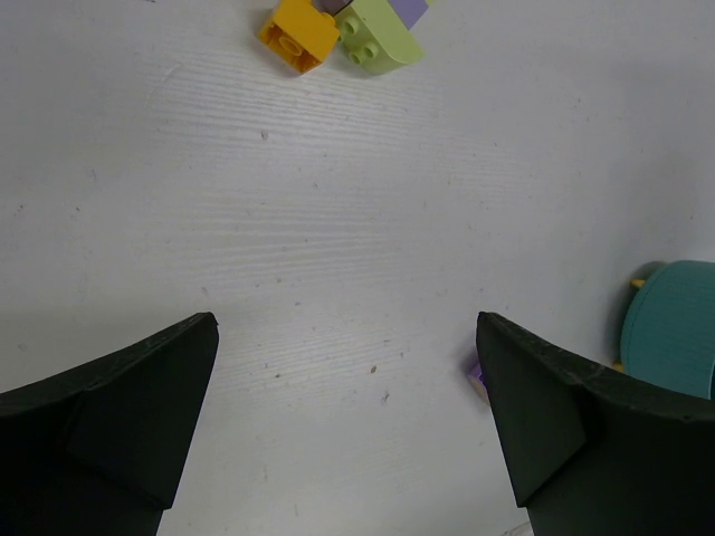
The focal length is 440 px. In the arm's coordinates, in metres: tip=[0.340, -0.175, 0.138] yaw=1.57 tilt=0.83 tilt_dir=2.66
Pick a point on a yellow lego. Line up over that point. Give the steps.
Yellow lego: pixel (302, 34)
Going straight down, the gripper lands at: (255, 268)
Error right in the picture ≈ 0.020 m
Error up in the picture ≈ 0.122 m
Picture right, in the arm's axes = (cos(yaw), sin(yaw)) = (cos(1.57), sin(1.57)) = (0.001, 1.000)
Picture up, in the arm's axes = (-sin(yaw), cos(yaw)) = (-1.000, 0.001)
Move = error right × picture right + error up × picture up = 0.020 × (0.001, 1.000) + 0.122 × (-1.000, 0.001) = (-0.122, 0.020) m
Target = tip + move = (0.340, -0.175) + (-0.122, 0.020) = (0.218, -0.155) m
Distance to move = √((-0.122)² + 0.020²) = 0.124 m
Lined up before the move (within 0.02 m)? 0.124 ≥ 0.02, so no
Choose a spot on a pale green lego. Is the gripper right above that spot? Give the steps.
Pale green lego: pixel (375, 38)
Going straight down, the gripper lands at: (255, 268)
Error right in the picture ≈ 0.061 m
Error up in the picture ≈ 0.125 m
Picture right, in the arm's axes = (cos(yaw), sin(yaw)) = (cos(1.57), sin(1.57)) = (0.001, 1.000)
Picture up, in the arm's axes = (-sin(yaw), cos(yaw)) = (-1.000, 0.001)
Move = error right × picture right + error up × picture up = 0.061 × (0.001, 1.000) + 0.125 × (-1.000, 0.001) = (-0.125, 0.061) m
Target = tip + move = (0.340, -0.175) + (-0.125, 0.061) = (0.215, -0.114) m
Distance to move = √((-0.125)² + 0.061²) = 0.139 m
Lined up (within 0.02 m)? 0.139 ≥ 0.02, so no
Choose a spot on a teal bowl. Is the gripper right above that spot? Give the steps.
Teal bowl: pixel (668, 326)
Going straight down, the gripper lands at: (255, 268)
Error right in the picture ≈ 0.349 m
Error up in the picture ≈ -0.073 m
Picture right, in the arm's axes = (cos(yaw), sin(yaw)) = (cos(1.57), sin(1.57)) = (0.001, 1.000)
Picture up, in the arm's axes = (-sin(yaw), cos(yaw)) = (-1.000, 0.001)
Move = error right × picture right + error up × picture up = 0.349 × (0.001, 1.000) + (-0.073) × (-1.000, 0.001) = (0.073, 0.349) m
Target = tip + move = (0.340, -0.175) + (0.073, 0.349) = (0.413, 0.174) m
Distance to move = √(0.073² + 0.349²) = 0.357 m
Lined up (within 0.02 m)? 0.357 ≥ 0.02, so no
